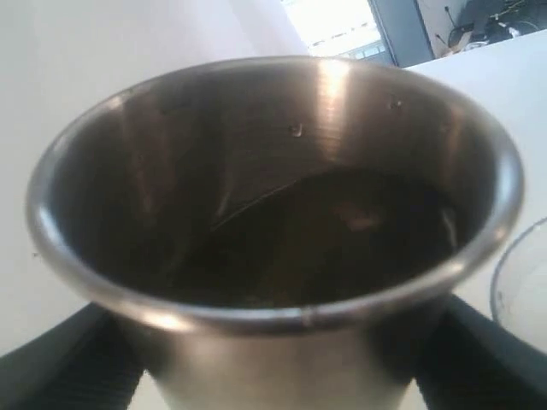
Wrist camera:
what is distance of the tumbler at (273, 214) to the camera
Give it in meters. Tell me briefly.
Roughly 0.147 m.
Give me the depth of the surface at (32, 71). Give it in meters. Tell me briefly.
0.412 m.
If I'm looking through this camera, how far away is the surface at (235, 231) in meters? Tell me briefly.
Somewhere near 0.147 m.
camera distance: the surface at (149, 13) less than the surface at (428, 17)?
Yes
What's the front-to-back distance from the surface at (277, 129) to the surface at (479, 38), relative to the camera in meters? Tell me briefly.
It's 2.157 m deeper.
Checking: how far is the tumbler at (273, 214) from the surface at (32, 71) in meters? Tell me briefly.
I'd say 0.373 m.
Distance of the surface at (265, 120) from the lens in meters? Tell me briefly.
0.134 m, roughly.
